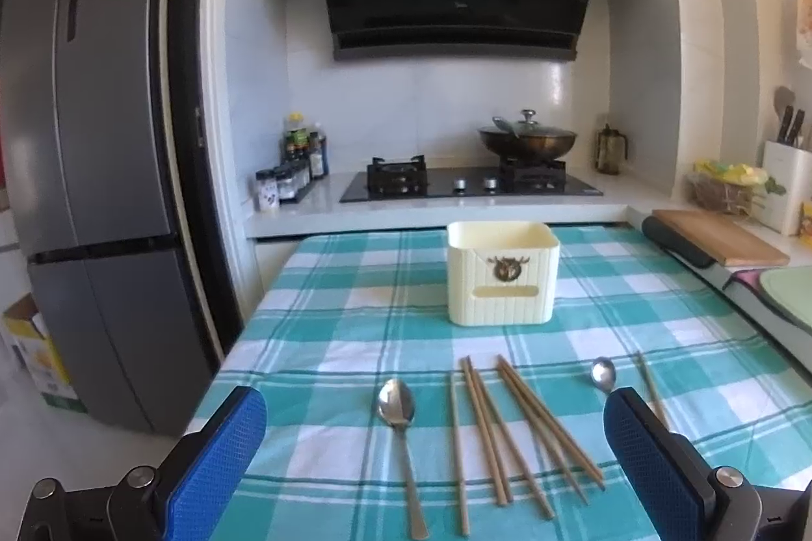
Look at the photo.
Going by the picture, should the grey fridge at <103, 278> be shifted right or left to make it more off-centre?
Left.
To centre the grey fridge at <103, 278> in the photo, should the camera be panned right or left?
Left.
